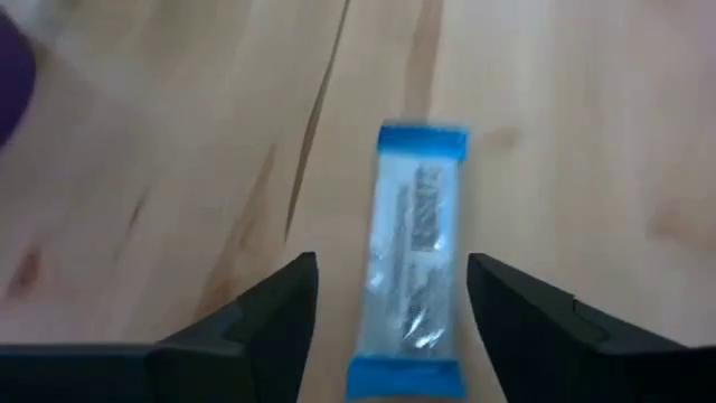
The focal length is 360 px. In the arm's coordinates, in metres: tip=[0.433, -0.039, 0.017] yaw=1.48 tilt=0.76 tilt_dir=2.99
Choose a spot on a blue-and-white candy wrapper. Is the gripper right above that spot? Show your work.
Blue-and-white candy wrapper: pixel (411, 260)
Spot straight below the gripper: (389, 278)
Gap right in the image ~ 0.008 m
Gap up in the image ~ 0.007 m
Image right, in the arm's axes = (cos(yaw), sin(yaw)) = (cos(1.48), sin(1.48)) = (0.091, 0.996)
Image up, in the arm's axes = (-sin(yaw), cos(yaw)) = (-0.996, 0.091)
Move = gap right * image right + gap up * image up = 0.008 * (0.091, 0.996) + 0.007 * (-0.996, 0.091) = (-0.006, 0.009) m
Goal = tip + move = (0.433, -0.039) + (-0.006, 0.009) = (0.427, -0.030) m
Distance to move = sqrt((-0.006)**2 + 0.009**2) = 0.011 m
Lined up (within 0.02 m)? 0.011 < 0.02, so yes
